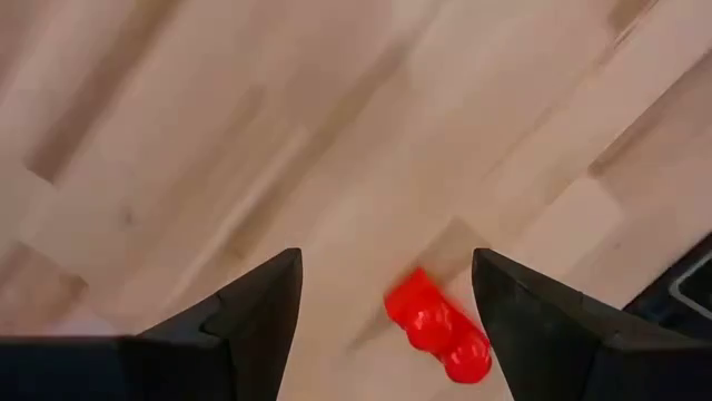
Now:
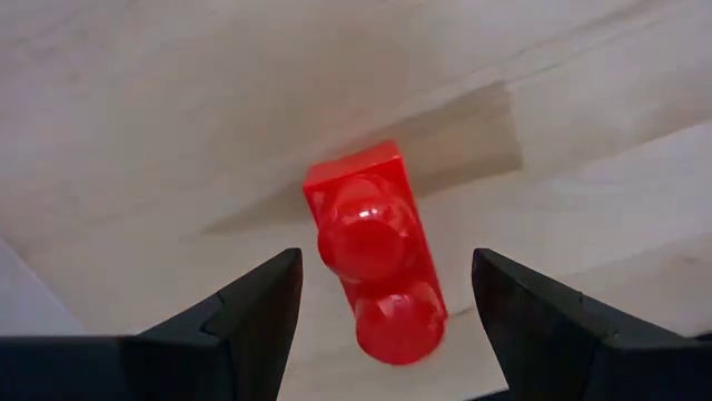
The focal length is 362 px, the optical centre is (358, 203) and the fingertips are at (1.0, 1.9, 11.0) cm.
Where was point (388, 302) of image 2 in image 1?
[454, 354]
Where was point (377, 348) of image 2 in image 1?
[458, 378]
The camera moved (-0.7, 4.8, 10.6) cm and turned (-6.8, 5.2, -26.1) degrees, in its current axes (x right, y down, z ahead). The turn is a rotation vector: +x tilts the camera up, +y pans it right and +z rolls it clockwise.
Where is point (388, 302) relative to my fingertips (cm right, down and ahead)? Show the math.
Same point in image 1: (454, 354)
Lens distortion: too large to triangulate
Depth ≈ 9.6 cm
Right of the camera = (x - centre x) · depth / focal length = (388 - 358) · 9.6 / 362 = 0.8 cm
Down from the camera = (y - centre y) · depth / focal length = (302 - 203) · 9.6 / 362 = 2.6 cm
From the fingertips = (right, down, depth) - fingertips = (0.8, 2.6, 9.6) - (1.0, 1.9, 11.0) = (-0.2, 0.7, -1.4) cm
Would closing now pinch that exact spot? yes
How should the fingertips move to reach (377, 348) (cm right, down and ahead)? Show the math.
Same point in image 1: (458, 378)
Lens distortion: too large to triangulate
Depth ≈ 10.0 cm
Right of the camera = (x - centre x) · depth / focal length = (377 - 358) · 10.0 / 362 = 0.5 cm
Down from the camera = (y - centre y) · depth / focal length = (348 - 203) · 10.0 / 362 = 4.0 cm
From the fingertips = (right, down, depth) - fingertips = (0.5, 4.0, 10.0) - (1.0, 1.9, 11.0) = (-0.5, 2.1, -1.0) cm
Would closing now pinch that exact spot? maybe
